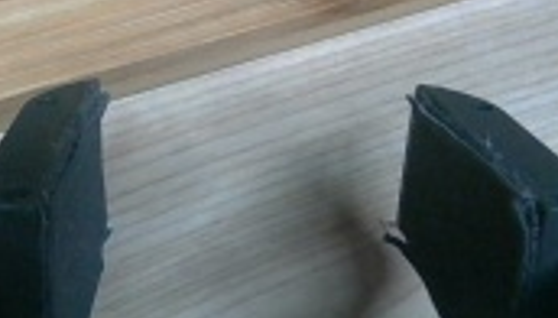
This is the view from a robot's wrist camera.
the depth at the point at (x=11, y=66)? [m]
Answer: Roughly 0.110 m from the viewpoint.
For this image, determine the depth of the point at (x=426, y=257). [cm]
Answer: Looks like 10.7 cm.
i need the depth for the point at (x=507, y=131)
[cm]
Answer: 8.7 cm, roughly.
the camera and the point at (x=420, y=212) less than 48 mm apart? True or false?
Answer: false
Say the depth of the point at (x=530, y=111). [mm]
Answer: Roughly 137 mm from the viewpoint.
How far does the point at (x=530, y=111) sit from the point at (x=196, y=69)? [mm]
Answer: They're about 62 mm apart.
